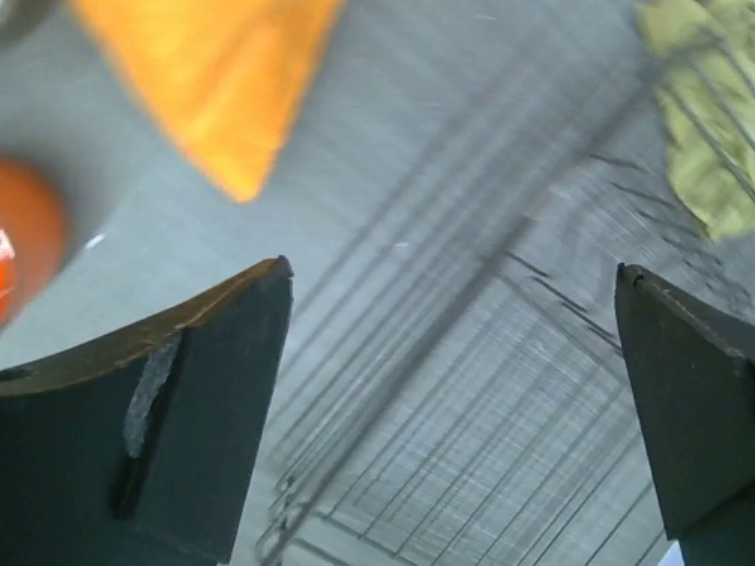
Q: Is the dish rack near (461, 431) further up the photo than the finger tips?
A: No.
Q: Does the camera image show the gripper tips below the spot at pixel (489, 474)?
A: No.
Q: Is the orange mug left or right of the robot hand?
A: Looks like left.
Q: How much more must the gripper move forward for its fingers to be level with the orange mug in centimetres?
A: 8.2 centimetres or so.
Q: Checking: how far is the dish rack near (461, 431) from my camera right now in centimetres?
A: Estimated at 41.9 centimetres.
